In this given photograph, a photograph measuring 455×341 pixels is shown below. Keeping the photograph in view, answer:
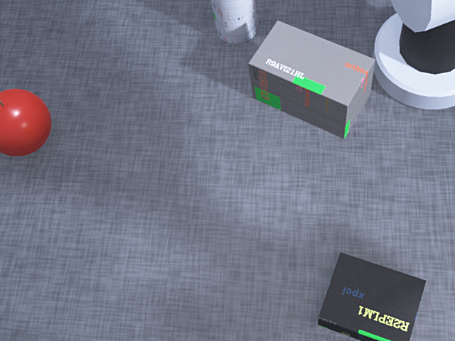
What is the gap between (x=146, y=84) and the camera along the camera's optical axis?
81.3cm

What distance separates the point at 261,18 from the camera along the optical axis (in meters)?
0.84

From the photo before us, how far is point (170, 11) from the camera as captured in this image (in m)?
0.86

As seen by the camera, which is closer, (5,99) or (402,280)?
(402,280)

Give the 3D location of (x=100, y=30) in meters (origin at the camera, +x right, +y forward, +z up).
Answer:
(-0.169, 0.860, 0.187)

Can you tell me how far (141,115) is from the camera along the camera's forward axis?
31.22 inches

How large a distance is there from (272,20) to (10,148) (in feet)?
1.19

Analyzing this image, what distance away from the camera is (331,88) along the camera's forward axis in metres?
0.69

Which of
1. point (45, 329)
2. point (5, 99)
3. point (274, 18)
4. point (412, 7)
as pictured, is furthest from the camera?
point (274, 18)

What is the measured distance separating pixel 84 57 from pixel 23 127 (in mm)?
156

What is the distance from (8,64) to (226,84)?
294mm

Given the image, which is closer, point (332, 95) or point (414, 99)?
point (332, 95)

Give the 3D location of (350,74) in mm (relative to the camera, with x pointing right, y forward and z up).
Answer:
(133, 698, 103)

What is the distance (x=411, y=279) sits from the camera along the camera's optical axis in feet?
2.09

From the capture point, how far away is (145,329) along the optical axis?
675mm

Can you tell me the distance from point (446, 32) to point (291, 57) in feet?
0.54

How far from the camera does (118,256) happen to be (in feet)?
2.34
